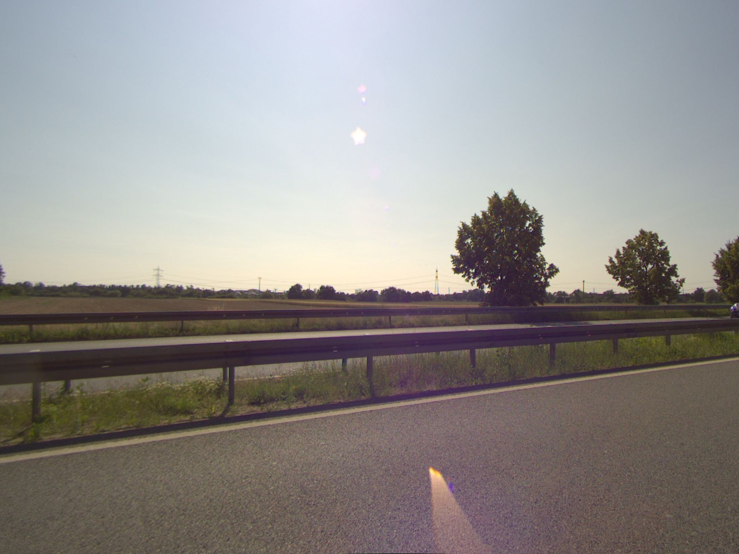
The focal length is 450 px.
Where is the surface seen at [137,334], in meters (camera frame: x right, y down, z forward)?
(-7.24, 1.74, 14.80)

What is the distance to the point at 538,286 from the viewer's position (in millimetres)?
25077

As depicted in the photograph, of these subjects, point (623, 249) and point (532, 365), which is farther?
point (623, 249)

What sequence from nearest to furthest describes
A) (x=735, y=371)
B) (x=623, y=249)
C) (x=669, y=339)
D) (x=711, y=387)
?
(x=711, y=387)
(x=735, y=371)
(x=669, y=339)
(x=623, y=249)

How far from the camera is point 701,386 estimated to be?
633 cm

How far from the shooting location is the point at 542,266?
2480cm

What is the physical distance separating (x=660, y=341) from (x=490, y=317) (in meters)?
11.3

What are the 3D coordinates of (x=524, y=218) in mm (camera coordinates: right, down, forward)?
(9085, -3297, 25975)

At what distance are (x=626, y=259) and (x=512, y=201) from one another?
14.6 metres

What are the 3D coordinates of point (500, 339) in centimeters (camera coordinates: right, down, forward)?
(226, 104, 767)

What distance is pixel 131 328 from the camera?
1514 cm

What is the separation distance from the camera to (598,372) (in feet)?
24.1

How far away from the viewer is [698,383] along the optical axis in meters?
6.46

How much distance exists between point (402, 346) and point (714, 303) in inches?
1339

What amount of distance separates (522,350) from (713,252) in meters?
46.3

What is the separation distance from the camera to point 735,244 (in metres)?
40.6

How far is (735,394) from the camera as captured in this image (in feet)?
19.3

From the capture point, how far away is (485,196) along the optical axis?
89.8 feet

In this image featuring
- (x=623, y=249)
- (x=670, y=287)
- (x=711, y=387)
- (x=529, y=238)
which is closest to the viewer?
(x=711, y=387)

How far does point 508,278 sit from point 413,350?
22639mm

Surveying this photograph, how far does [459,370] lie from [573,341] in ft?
11.7

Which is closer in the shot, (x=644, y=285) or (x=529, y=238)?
(x=529, y=238)

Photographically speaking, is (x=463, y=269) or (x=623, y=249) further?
(x=623, y=249)
